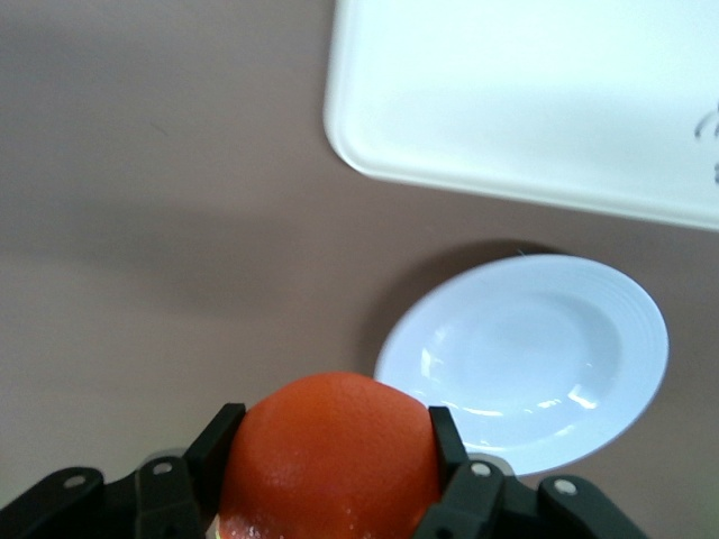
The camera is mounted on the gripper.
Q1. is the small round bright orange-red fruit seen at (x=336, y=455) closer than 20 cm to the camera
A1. Yes.

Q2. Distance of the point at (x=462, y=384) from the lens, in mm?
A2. Around 359 mm.

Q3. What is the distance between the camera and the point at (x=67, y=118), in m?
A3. Around 0.267 m.

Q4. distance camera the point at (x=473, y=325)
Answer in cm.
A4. Around 32.7 cm.

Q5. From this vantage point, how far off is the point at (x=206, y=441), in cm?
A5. Around 12.8 cm.

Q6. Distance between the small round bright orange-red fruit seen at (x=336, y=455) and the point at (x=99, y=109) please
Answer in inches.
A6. Around 10.4 in.

